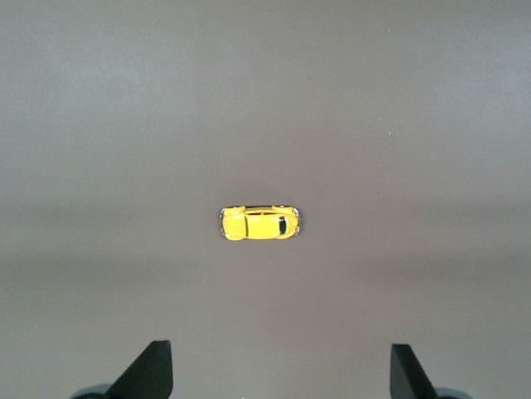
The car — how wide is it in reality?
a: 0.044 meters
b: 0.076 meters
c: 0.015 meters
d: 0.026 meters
a
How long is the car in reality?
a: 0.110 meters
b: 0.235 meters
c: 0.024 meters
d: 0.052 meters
a
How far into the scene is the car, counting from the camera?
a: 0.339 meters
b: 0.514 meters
b
